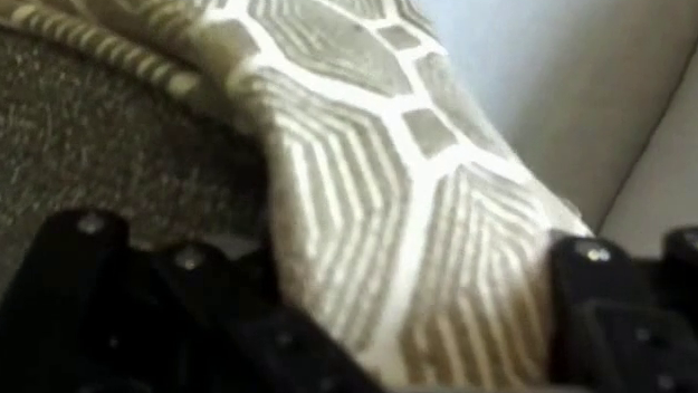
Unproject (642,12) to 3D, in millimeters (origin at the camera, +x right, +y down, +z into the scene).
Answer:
(296, -190, 881)

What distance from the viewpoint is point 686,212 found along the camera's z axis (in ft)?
2.42

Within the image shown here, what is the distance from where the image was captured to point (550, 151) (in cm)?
83.0

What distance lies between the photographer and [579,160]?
32.94 inches

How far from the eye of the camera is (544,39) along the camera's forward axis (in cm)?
84.8

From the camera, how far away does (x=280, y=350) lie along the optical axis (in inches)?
3.71

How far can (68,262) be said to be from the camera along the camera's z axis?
0.12 meters

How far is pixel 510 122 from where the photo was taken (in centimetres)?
82.6

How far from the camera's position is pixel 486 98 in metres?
0.82

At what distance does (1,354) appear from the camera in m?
0.10
